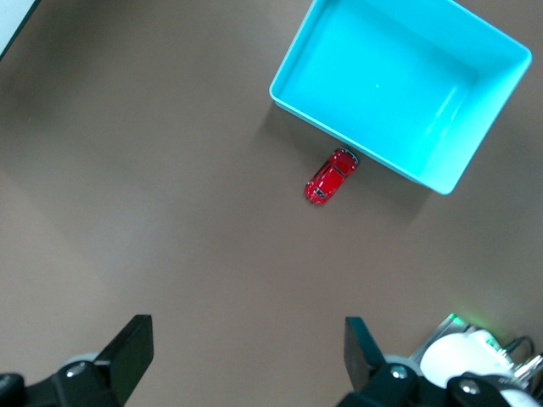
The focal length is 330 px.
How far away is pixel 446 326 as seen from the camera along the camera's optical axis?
23.18 inches

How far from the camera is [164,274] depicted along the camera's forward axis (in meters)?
0.555

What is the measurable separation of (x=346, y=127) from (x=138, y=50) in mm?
356

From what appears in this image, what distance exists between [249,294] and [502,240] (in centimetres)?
45.5

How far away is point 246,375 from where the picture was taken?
0.586 m

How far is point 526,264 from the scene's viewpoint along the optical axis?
58.0 cm

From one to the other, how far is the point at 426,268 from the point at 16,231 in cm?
69.6

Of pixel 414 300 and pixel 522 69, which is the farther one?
pixel 414 300

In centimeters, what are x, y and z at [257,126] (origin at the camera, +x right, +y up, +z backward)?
(-2.7, 12.7, -53.5)

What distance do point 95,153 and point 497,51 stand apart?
2.072 feet

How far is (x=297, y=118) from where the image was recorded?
0.532 m

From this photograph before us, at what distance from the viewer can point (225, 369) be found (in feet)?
1.912

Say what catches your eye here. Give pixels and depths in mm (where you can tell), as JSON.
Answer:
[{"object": "toy", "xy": [330, 177], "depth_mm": 539}, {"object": "box", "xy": [399, 170]}]

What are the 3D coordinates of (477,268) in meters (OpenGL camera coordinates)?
(0.362, -0.113, -0.579)

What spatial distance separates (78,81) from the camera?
519 millimetres

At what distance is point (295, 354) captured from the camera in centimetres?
58.5
